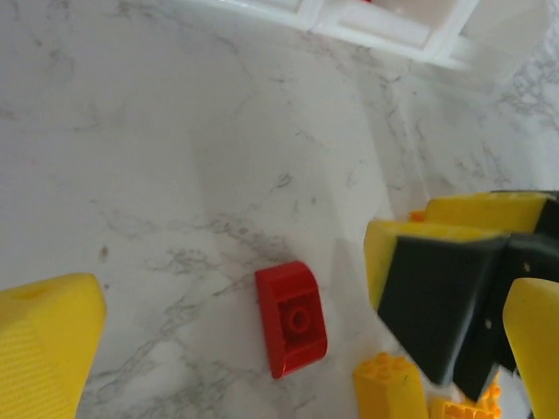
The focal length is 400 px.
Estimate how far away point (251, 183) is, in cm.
25.5
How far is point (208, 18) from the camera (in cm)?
25.7
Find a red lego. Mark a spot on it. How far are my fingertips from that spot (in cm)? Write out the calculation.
Where the fingertips would meet: pixel (304, 296), depth ≈ 9.5 cm
Red lego: pixel (288, 293), depth ≈ 23.1 cm
Ahead = object depth − fingertip depth = 23.1 − 9.5 = 13.6 cm
Right of the fingertips ≈ -0.8 cm
Down from the fingertips ≈ 4.1 cm
Straight-line distance = √(ahead² + right² + down²) = √(13.6² + (-0.8)² + 4.1²) = 14.2 cm
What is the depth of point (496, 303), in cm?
13.6
